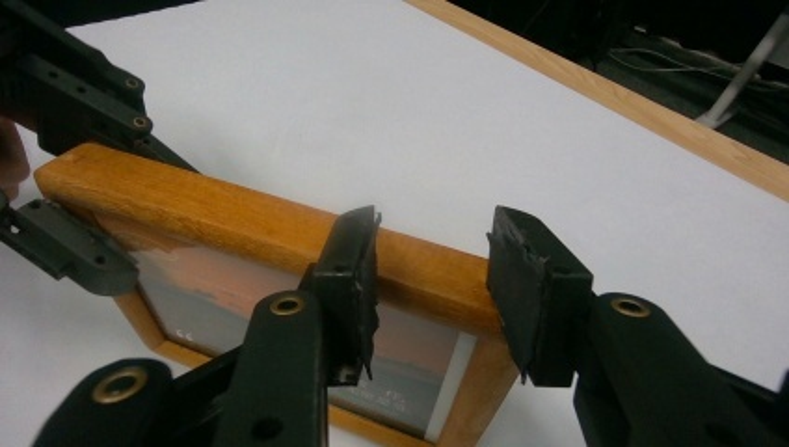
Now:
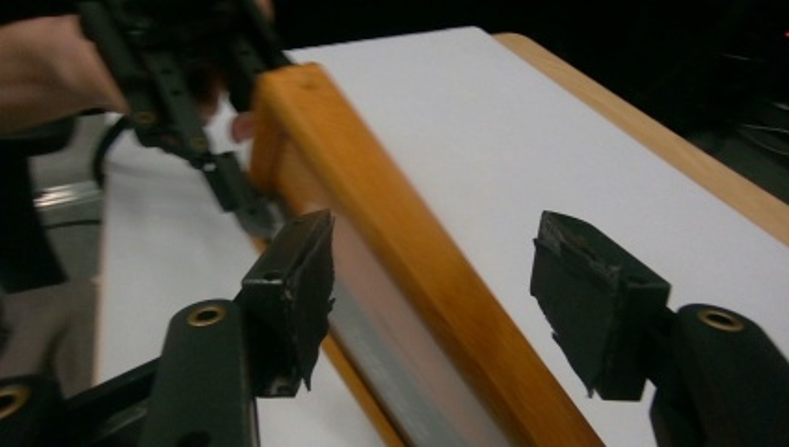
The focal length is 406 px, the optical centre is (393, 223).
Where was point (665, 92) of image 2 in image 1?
[541, 25]
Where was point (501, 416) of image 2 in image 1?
moved
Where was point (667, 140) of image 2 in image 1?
[531, 51]
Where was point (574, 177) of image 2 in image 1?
[449, 92]
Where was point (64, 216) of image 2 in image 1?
out of view
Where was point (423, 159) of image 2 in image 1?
[301, 97]
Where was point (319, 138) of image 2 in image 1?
moved
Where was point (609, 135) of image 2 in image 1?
[478, 51]
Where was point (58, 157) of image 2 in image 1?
out of view
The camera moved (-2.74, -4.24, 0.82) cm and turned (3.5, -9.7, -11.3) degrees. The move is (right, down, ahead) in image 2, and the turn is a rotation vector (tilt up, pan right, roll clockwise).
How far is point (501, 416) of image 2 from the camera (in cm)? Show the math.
In image 1: it moved, so can't triangulate
Depth by eye ≈ 10.4 cm
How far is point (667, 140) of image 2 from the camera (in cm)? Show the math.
In image 1: (531, 51)
Lens distortion: small
Without the rotation = (531, 51) rotated by (-3.5, 9.7, 11.3) degrees = (640, 105)
Shift in y = 105 − 140 = -35 px
Pixels from centre = 105 − 223 = -118 px
Depth = (focal length × move down − pixels from centre × move ahead) / shift = (406 × (-4.24) − (-118) × 0.82) / (-35) = (-1721.44 − (-96.76)) / (-35) = -1624.68 / (-35) = 46.4 cm
